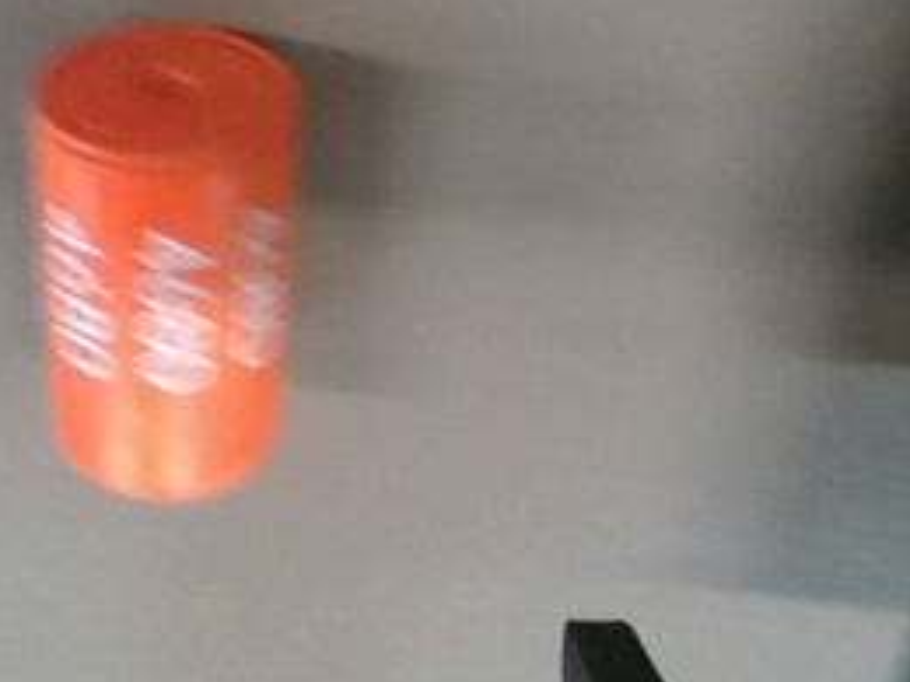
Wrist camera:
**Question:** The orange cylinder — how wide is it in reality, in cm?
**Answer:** 4.6 cm

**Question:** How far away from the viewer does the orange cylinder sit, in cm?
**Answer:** 23.0 cm

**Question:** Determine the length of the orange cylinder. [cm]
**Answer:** 9.1 cm

